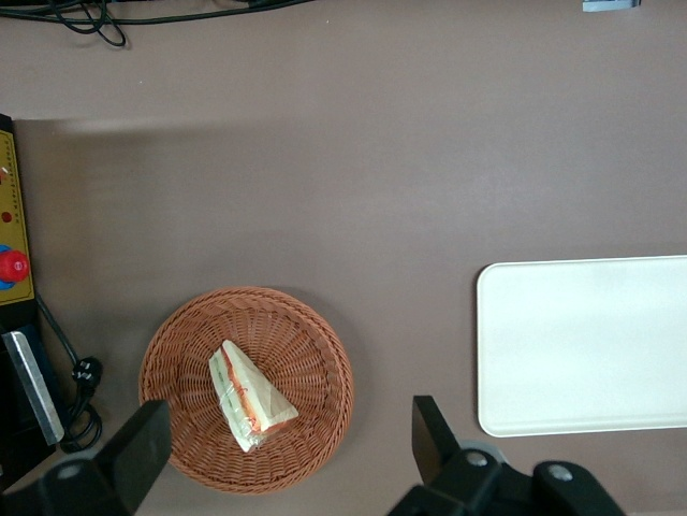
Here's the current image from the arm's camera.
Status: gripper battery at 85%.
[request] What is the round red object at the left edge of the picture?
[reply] A red push button
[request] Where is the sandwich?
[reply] The sandwich is in the round woven basket.
[request] Range to the sandwich at (249, 397)? I need it in inches. Use a full sentence.
[reply] The camera sees the sandwich at (249, 397) at a depth of 20.7 inches.
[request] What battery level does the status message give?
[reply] The gripper battery is at 85%.
[request] depth of point (480, 415)
I need it in inches. Use a full sentence.
[reply] From where the picture was taken, point (480, 415) is about 24.7 inches away.
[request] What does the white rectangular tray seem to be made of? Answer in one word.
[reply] Plastic
[request] Camera distance of point (617, 185)? I need it in inches. Use a full sentence.
[reply] Relative to the camera, point (617, 185) sits at a depth of 24.0 inches.
